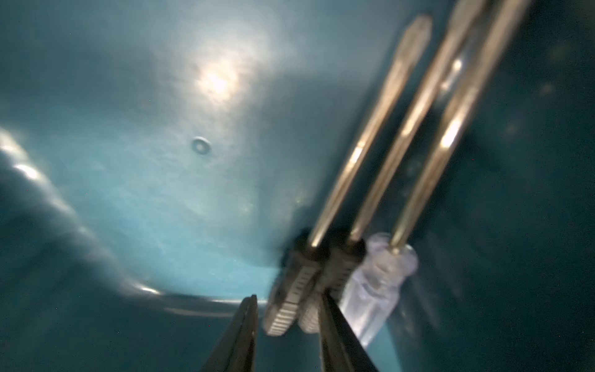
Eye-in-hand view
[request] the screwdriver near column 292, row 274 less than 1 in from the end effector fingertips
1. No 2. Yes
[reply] 2.
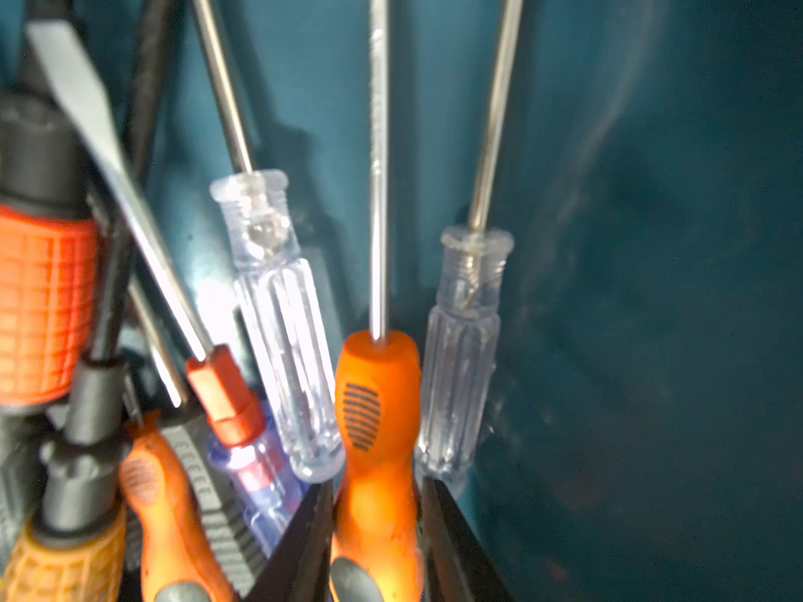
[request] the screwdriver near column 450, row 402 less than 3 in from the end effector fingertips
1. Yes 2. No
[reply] 1.
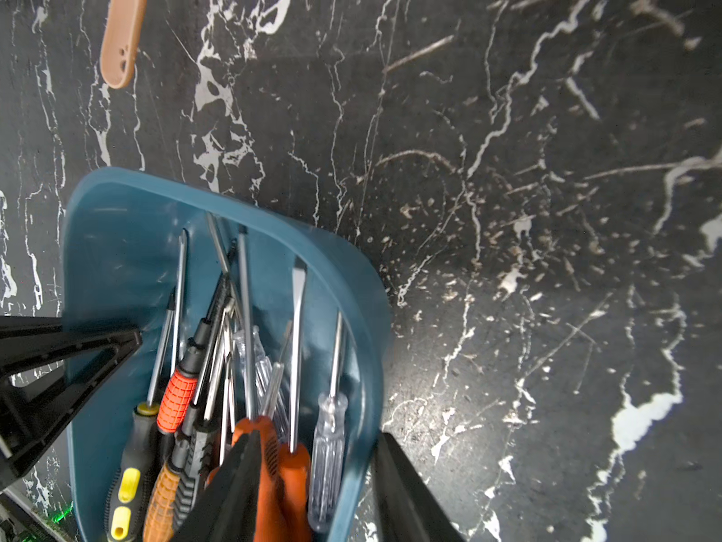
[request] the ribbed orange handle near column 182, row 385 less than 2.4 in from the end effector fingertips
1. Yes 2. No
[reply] 2.
